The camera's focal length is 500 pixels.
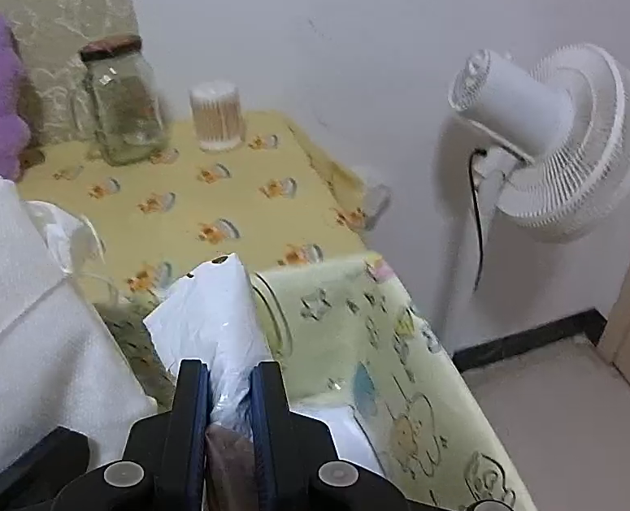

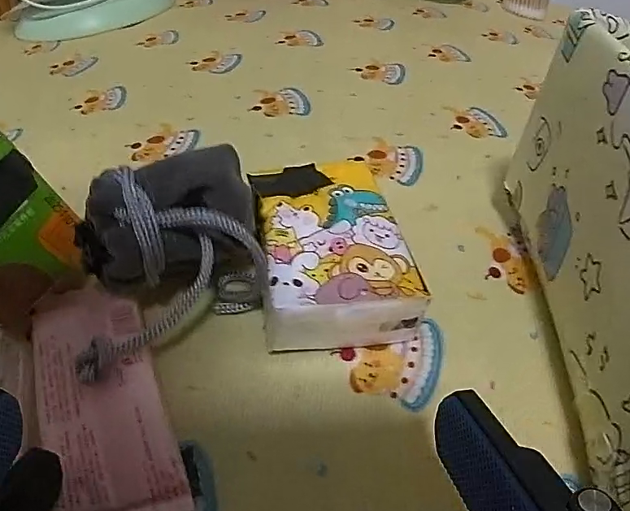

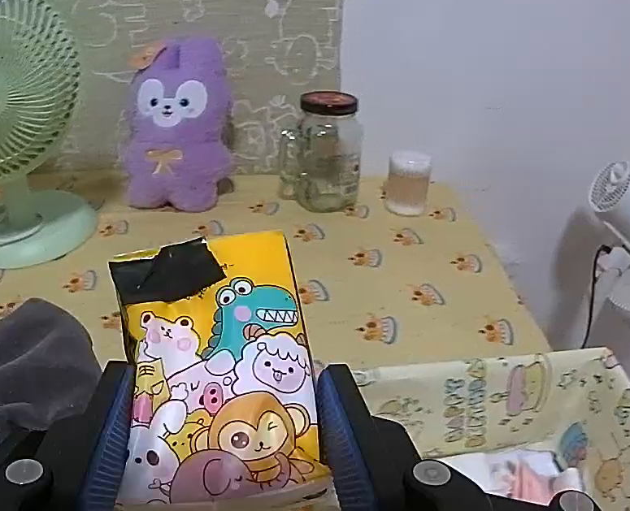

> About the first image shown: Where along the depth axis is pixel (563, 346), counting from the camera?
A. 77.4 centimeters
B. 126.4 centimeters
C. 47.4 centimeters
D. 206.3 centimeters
B.
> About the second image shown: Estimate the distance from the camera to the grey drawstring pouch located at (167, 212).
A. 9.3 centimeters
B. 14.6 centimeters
B.
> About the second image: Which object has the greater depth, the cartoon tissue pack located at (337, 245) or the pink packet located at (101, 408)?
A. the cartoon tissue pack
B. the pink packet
A.
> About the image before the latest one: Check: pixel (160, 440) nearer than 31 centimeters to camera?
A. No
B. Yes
B.
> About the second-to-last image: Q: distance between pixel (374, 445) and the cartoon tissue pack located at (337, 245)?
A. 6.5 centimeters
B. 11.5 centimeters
A.
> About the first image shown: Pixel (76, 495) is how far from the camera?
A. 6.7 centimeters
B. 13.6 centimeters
A.
